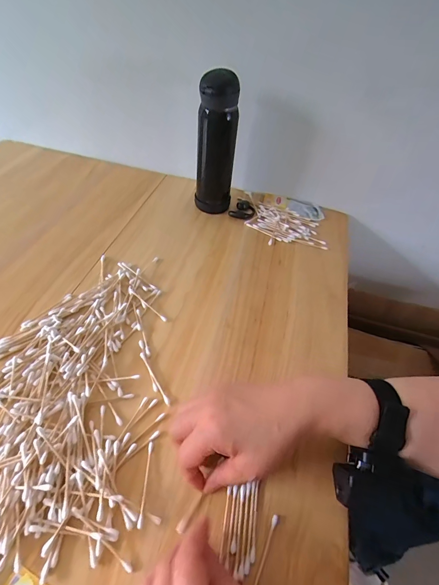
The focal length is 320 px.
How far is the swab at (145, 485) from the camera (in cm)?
29.6
